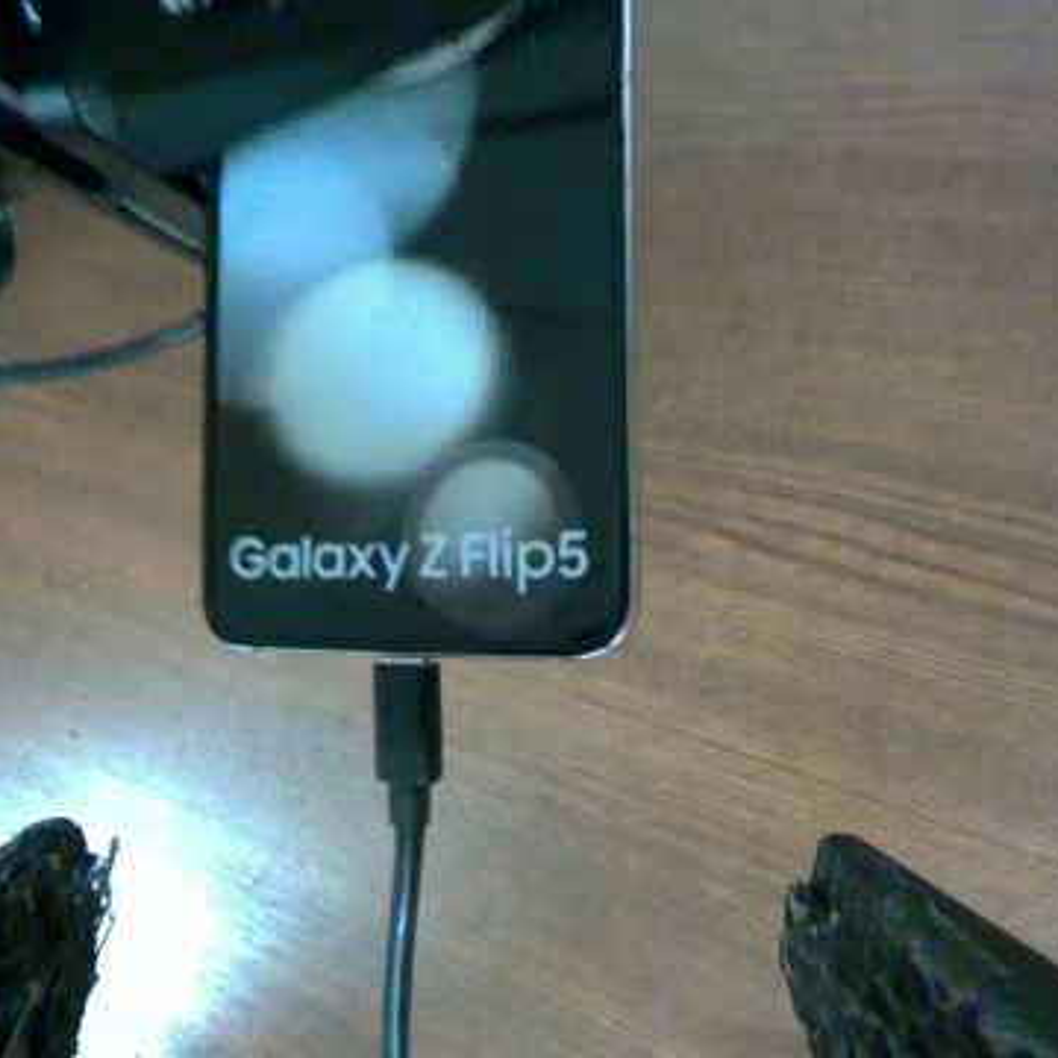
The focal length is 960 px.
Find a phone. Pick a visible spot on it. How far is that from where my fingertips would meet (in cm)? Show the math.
Where the fingertips would meet: pixel (453, 876), depth ≈ 9.5 cm
Phone: pixel (421, 263), depth ≈ 14.6 cm
Ahead = object depth - fingertip depth = 14.6 - 9.5 = 5.1 cm
Right of the fingertips ≈ -0.5 cm
Down from the fingertips ≈ -7.5 cm
Total distance = sqrt(ahead^2 + right^2 + down^2) = sqrt(5.1^2 + (-0.5)^2 + (-7.5)^2) = 9.1 cm
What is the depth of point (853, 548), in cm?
33.3
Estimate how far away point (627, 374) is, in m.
0.136
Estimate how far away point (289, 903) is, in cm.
39.1
